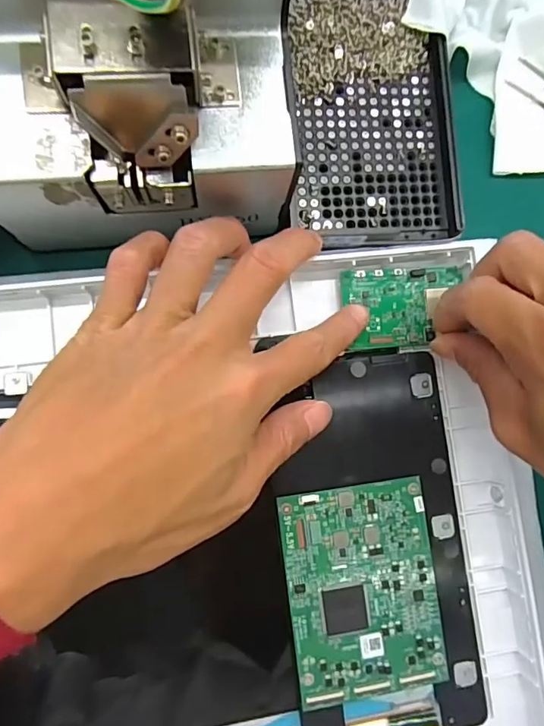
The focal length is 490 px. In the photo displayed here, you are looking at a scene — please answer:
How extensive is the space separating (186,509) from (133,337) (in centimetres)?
6.5

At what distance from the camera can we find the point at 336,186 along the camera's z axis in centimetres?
25.0

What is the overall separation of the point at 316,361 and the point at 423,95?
16.4 centimetres

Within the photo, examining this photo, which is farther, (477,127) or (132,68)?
(477,127)

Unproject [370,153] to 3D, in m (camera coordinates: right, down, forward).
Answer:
(0.051, -0.109, 0.252)

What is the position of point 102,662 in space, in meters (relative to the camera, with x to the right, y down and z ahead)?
(-0.158, 0.280, 0.463)

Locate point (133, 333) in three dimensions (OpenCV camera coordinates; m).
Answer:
(-0.052, -0.011, 0.184)

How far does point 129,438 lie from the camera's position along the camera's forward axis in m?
0.156

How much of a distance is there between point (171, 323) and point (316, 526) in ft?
0.383

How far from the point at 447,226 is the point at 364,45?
10.3 centimetres

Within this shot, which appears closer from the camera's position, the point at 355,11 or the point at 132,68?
the point at 132,68

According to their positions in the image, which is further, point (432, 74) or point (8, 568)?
point (432, 74)

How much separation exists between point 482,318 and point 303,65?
0.161 meters

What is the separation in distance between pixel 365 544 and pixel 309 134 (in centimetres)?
20.5

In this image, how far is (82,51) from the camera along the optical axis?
0.151 meters

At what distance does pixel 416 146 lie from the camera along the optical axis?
256mm

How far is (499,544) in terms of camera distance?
0.249m

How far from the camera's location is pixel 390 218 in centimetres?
25.2

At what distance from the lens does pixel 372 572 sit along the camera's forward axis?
0.228 meters

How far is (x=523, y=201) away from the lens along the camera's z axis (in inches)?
10.61

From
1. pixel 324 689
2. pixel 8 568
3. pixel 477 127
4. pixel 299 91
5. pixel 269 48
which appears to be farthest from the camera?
pixel 477 127

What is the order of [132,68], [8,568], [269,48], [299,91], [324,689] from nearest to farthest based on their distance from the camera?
[8,568]
[132,68]
[269,48]
[324,689]
[299,91]

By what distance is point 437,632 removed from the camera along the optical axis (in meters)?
0.229
